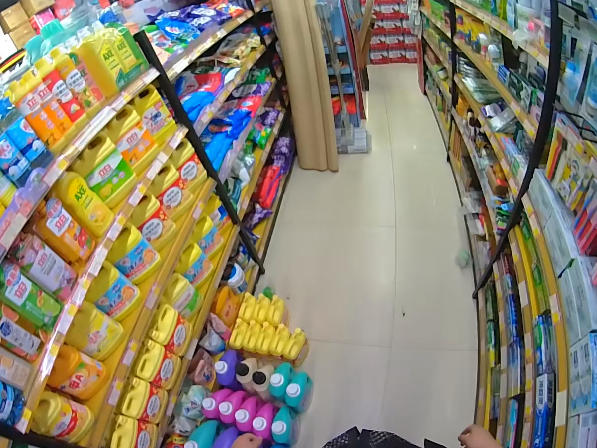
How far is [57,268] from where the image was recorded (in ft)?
1.919

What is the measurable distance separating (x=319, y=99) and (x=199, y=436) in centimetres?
210.4

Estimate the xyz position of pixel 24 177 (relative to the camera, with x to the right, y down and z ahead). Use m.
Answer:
(-0.621, -0.126, 0.490)

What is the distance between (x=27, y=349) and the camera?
47.0cm

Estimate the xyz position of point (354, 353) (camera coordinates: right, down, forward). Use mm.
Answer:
(286, 614, 1372)

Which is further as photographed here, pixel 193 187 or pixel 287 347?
pixel 287 347

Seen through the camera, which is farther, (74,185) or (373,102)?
(373,102)

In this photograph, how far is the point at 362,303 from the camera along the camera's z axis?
4.978 ft

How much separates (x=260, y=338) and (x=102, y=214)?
0.926 m

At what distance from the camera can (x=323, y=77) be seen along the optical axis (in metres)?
1.916

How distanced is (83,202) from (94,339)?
16.01 inches

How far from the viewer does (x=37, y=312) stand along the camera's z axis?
0.512 metres

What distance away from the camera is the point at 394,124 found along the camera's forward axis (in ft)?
7.995

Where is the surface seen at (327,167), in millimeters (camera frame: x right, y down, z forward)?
(222, -427, 2286)

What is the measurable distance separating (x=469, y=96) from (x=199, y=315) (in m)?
1.706

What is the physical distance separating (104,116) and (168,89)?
334 millimetres

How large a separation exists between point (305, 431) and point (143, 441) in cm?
73.2

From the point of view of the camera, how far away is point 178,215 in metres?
1.088

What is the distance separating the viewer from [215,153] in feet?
4.355

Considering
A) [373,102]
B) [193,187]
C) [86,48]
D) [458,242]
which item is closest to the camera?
[86,48]

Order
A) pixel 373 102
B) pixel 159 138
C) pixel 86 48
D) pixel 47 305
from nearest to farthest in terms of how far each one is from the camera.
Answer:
1. pixel 47 305
2. pixel 86 48
3. pixel 159 138
4. pixel 373 102

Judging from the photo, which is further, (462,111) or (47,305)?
(462,111)

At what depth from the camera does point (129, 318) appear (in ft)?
2.723
